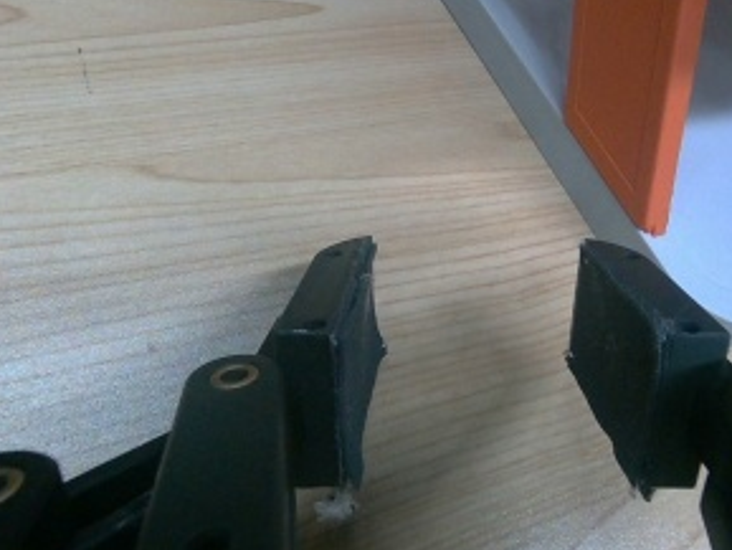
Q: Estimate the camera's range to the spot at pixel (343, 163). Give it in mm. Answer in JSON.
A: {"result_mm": 131}
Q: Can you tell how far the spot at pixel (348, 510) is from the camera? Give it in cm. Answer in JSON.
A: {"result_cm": 9.3}
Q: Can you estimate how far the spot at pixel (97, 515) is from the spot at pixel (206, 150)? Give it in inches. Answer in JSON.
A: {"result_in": 3.2}
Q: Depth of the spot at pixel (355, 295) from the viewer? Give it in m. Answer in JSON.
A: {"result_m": 0.081}
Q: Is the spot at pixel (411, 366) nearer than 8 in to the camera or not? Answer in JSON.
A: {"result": true}
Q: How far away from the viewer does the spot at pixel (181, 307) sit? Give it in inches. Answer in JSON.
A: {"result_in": 4.2}
